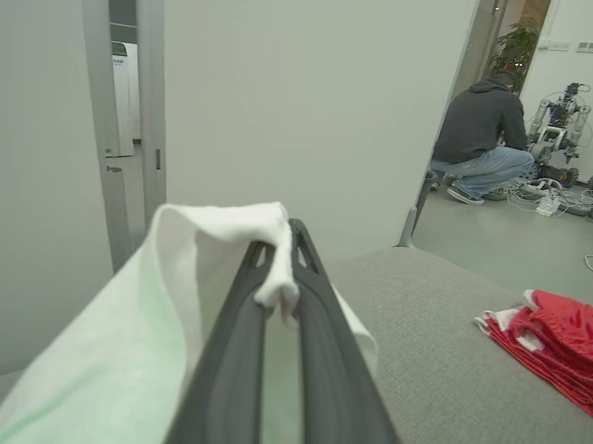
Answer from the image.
Query: Depth of the surface at [396, 337] from the viewer?
[1] 254 mm [2] 369 mm
Result: [2]
Query: Compute the norm of the vector from the surface at [478, 404] to the surface at [58, 196].
[1] 1003 mm [2] 590 mm
Result: [2]
Query: i need the depth for the surface at [71, 210]
[1] 440 mm [2] 2049 mm [3] 1227 mm [4] 735 mm
Result: [1]
Query: i need the depth for the surface at [478, 404]
[1] 1180 mm [2] 301 mm [3] 475 mm [4] 749 mm
Result: [2]
Query: does the surface at [85, 238] sit further than 600 mm away from the lens
[1] No [2] Yes
Result: [1]
Query: Estimate depth: the surface at [58, 196].
[1] 421 mm [2] 132 mm [3] 754 mm [4] 235 mm
Result: [1]
Query: Please report the distance between the lens and the surface at [166, 27].
[1] 277 mm [2] 417 mm
Result: [2]
Query: What is the distance between the surface at [41, 224] and the surface at [85, 238], measured point to point?
[1] 67 mm [2] 129 mm
Result: [1]
